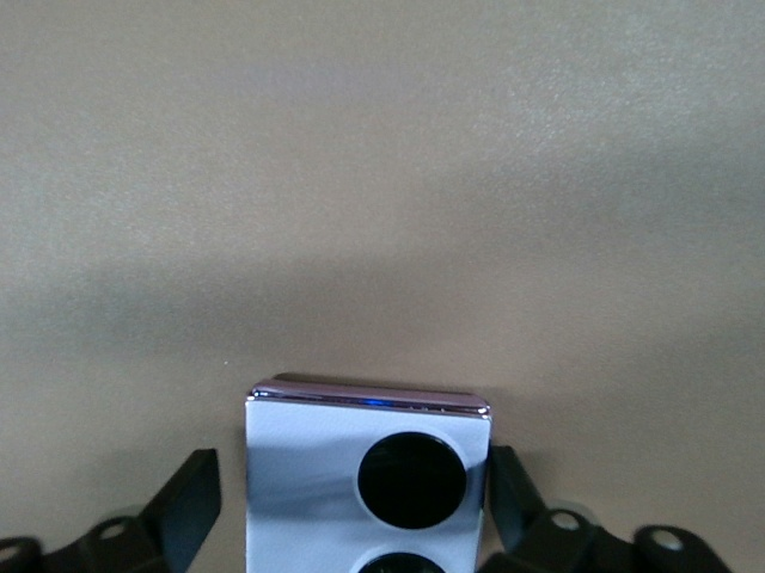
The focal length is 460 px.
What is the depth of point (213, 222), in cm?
14.3
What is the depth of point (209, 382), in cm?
15.2
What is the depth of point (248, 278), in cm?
14.6
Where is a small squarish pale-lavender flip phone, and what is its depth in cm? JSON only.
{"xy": [367, 470], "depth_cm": 13.3}
